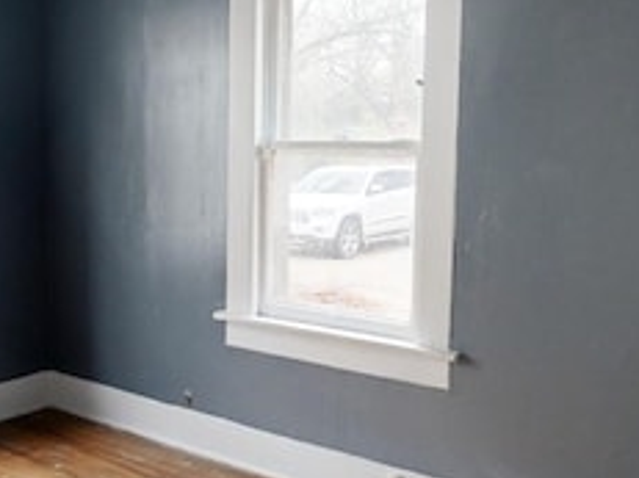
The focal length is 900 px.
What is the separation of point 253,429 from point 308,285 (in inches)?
26.3

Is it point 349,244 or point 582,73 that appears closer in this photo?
point 582,73

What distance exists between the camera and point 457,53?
10.7 feet

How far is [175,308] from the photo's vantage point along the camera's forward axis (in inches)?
161

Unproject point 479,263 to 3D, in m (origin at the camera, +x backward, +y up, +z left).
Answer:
(-3.29, -0.08, -0.52)

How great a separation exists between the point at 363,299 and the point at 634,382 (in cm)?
99

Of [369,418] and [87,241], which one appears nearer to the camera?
[369,418]

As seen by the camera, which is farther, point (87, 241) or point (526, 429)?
point (87, 241)

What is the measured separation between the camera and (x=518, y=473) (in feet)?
10.7

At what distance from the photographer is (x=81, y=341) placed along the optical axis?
14.6ft

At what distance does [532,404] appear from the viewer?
324 centimetres

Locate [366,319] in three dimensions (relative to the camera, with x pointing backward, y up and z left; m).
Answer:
(-3.63, -0.31, -0.16)

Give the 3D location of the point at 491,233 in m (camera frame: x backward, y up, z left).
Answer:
(-3.27, 0.02, -0.56)

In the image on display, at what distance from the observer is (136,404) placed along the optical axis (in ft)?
14.0

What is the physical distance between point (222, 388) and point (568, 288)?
1528 millimetres

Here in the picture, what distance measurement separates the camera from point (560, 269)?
3.16m

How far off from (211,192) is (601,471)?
1.80 meters

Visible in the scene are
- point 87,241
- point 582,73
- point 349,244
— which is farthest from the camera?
point 87,241

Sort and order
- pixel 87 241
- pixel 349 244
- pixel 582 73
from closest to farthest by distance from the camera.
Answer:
1. pixel 582 73
2. pixel 349 244
3. pixel 87 241

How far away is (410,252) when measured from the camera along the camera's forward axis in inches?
136

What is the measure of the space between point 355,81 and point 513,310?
1031mm

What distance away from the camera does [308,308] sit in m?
3.78

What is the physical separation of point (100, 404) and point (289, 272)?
129cm
